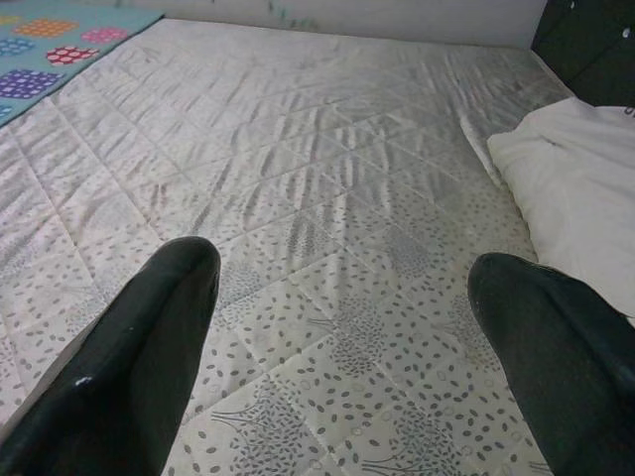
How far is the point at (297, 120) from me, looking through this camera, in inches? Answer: 31.9 inches
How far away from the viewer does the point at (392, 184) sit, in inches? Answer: 26.5 inches
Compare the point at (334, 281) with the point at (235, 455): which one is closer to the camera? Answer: the point at (235, 455)
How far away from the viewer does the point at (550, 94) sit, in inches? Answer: 38.8 inches
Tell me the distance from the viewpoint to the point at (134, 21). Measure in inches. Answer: 46.5 inches
